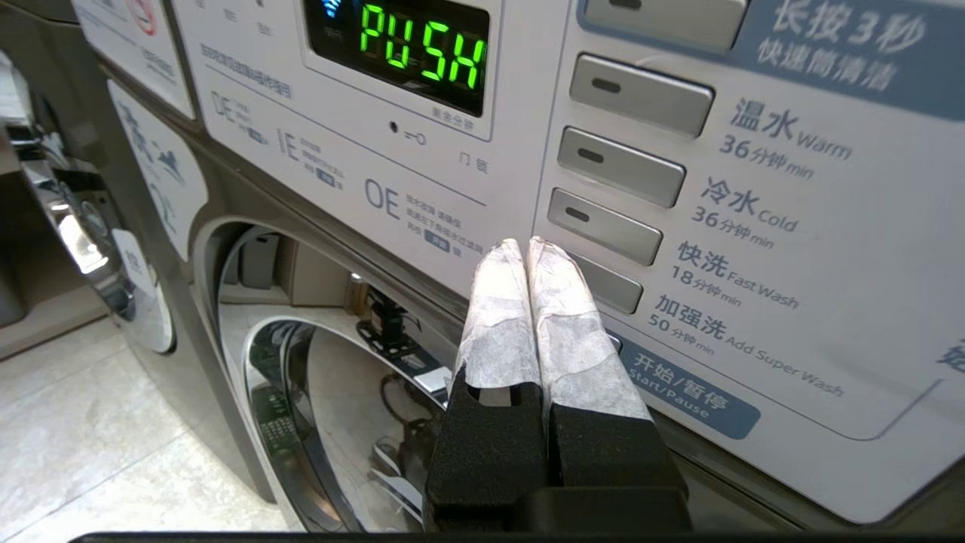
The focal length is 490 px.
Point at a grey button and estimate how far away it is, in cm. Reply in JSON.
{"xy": [588, 219], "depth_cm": 14.4}
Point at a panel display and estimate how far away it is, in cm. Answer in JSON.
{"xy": [413, 42], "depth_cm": 15.2}
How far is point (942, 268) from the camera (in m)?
0.099
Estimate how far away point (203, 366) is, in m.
0.690
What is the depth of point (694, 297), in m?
0.135
